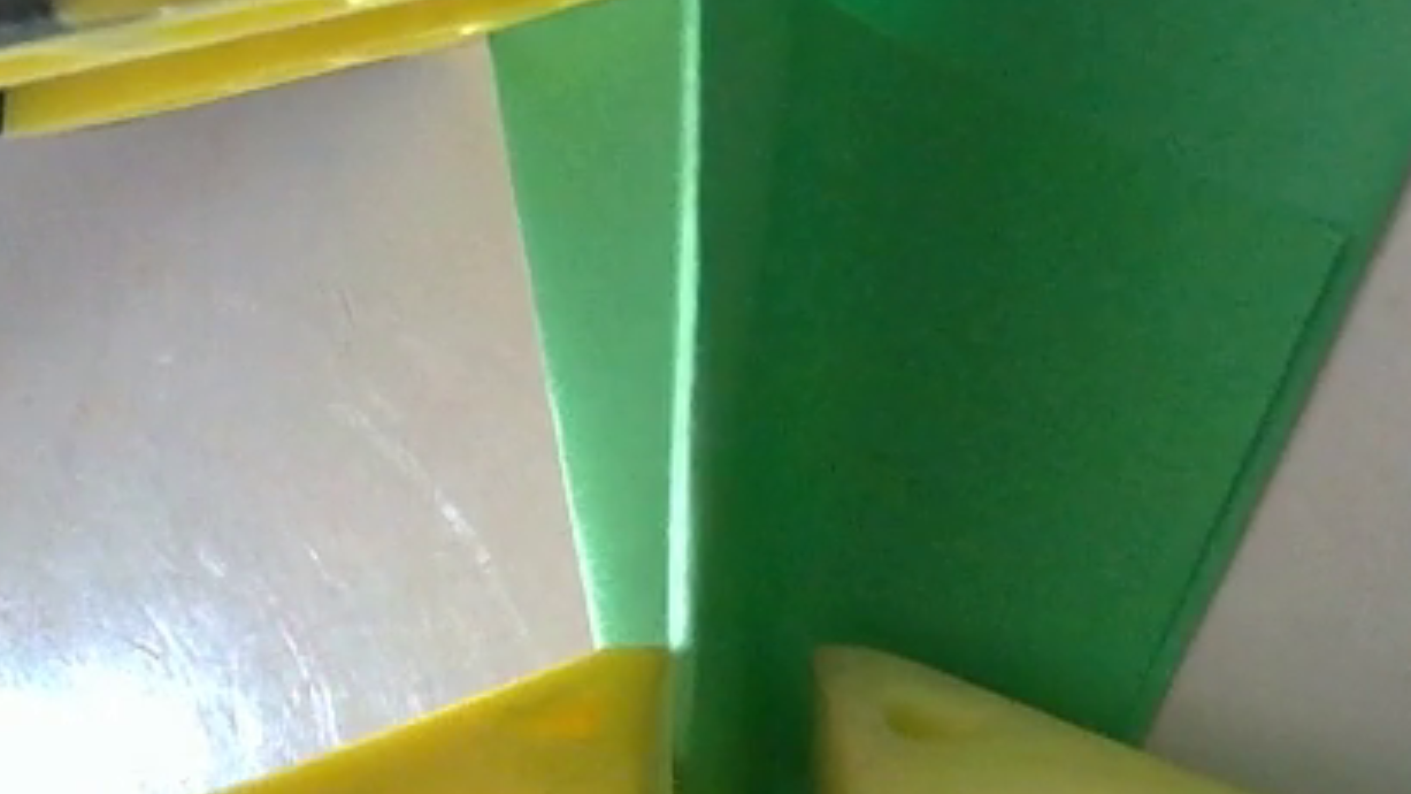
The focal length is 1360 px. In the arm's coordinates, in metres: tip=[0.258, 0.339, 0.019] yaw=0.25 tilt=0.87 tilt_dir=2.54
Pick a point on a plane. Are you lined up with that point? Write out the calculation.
Plane: pixel (1084, 22)
Going straight down, the gripper lands at: (756, 711)
Offset right in the picture: about 0.023 m
Offset up in the picture: about 0.046 m
Picture right, in the arm's axes = (cos(yaw), sin(yaw)) = (cos(0.25), sin(0.25)) = (0.969, 0.247)
Picture up, in the arm's axes = (-sin(yaw), cos(yaw)) = (-0.247, 0.969)
Move = offset right * picture right + offset up * picture up = 0.023 * (0.969, 0.247) + 0.046 * (-0.247, 0.969) = (0.011, 0.050) m
Target = tip + move = (0.258, 0.339) + (0.011, 0.050) = (0.269, 0.389) m
Length of the move = sqrt(0.011^2 + 0.050^2) = 0.051 m
Lined up (within 0.02 m)? 0.051 >= 0.02, so no
